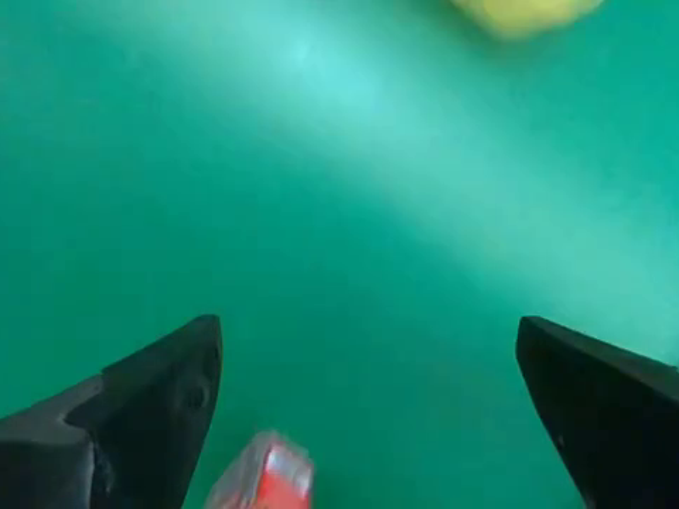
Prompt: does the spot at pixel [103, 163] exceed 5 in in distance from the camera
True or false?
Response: true

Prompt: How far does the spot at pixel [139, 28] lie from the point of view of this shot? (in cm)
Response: 26.0 cm

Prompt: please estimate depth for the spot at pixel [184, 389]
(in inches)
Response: 3.3 in

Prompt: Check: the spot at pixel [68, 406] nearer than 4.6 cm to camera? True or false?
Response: false

